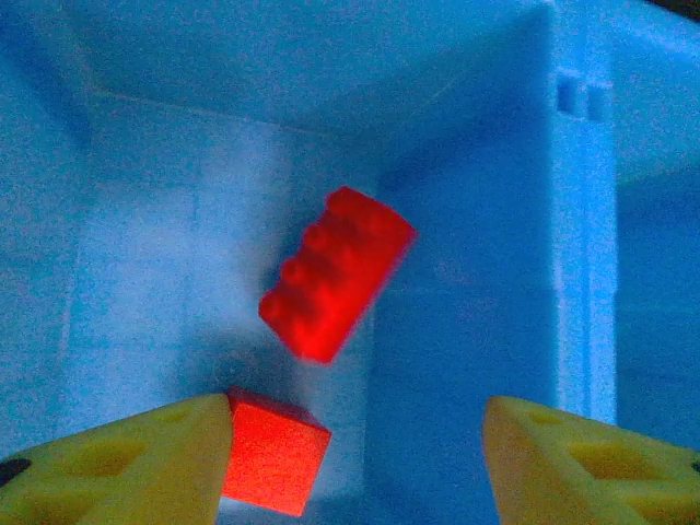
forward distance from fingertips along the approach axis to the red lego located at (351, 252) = 2.5 inches
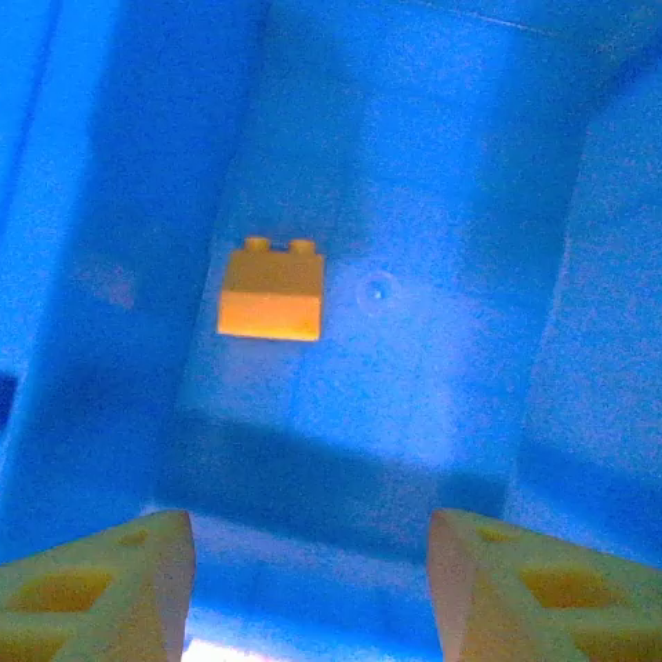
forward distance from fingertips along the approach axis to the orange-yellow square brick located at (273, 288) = 3.6 inches
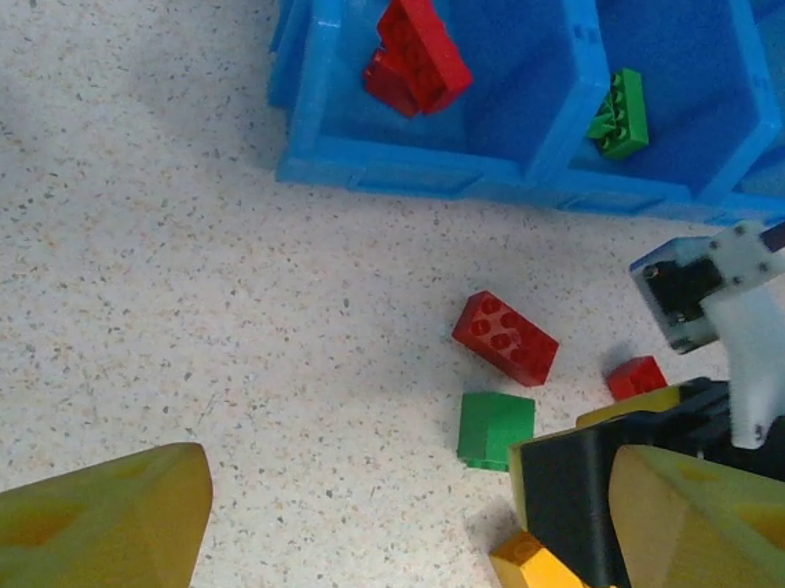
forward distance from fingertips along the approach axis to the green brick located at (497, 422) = 6.5 inches
